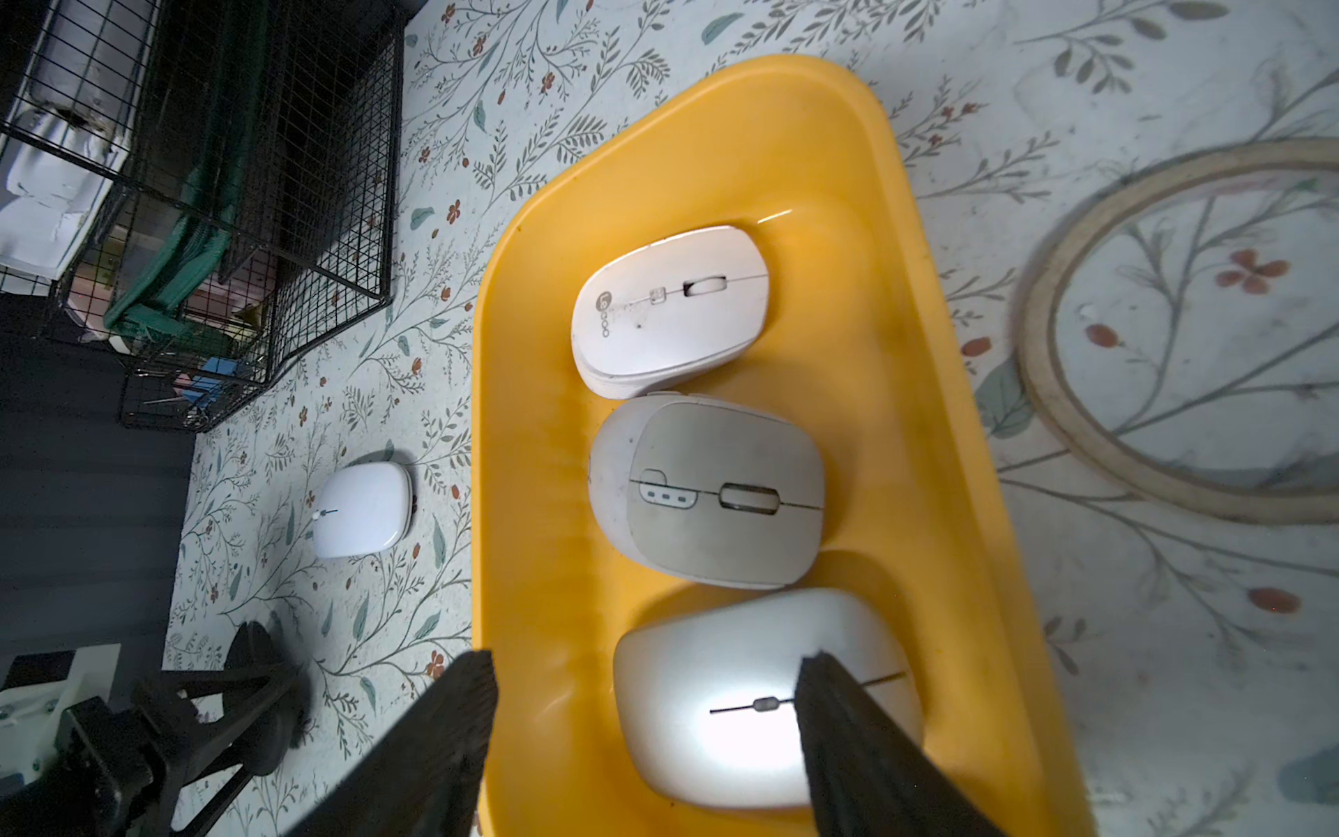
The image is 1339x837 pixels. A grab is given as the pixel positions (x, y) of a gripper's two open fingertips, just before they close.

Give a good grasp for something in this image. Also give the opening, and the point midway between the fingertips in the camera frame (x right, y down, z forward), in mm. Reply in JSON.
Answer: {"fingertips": [[365, 573], [375, 452]], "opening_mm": 77, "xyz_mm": [-194, 66, 328]}

